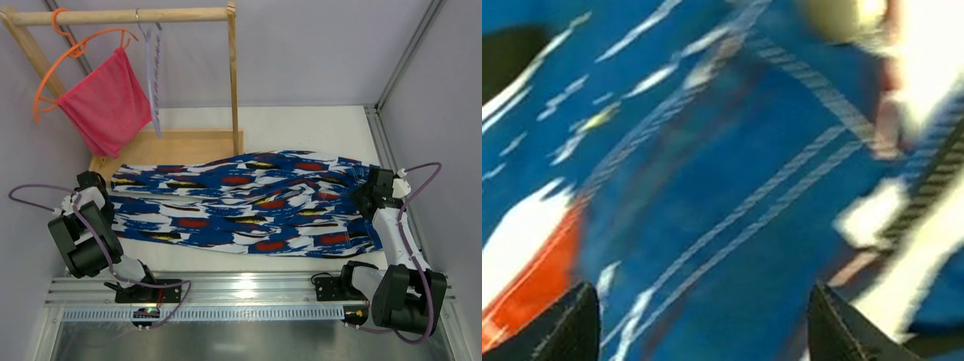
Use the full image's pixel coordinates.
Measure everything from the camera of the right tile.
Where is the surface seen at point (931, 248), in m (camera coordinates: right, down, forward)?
(0.048, 0.016, 0.168)

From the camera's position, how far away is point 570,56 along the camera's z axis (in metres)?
0.183

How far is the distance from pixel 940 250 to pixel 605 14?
0.097 m

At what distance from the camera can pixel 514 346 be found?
0.106 meters

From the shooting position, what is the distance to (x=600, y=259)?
188 millimetres

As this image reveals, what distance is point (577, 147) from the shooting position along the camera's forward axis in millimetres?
186

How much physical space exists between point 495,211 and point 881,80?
10.4cm

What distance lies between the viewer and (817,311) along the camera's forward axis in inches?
5.23

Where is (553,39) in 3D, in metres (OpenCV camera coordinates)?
(-0.042, -0.035, 0.183)

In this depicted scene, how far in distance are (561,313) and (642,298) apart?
0.209 feet

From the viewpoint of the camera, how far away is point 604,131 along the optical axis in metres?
0.184

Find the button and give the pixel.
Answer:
[841,2]

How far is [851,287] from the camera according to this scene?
175 millimetres

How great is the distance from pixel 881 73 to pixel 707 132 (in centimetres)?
4.2

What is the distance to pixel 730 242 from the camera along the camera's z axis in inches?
7.02
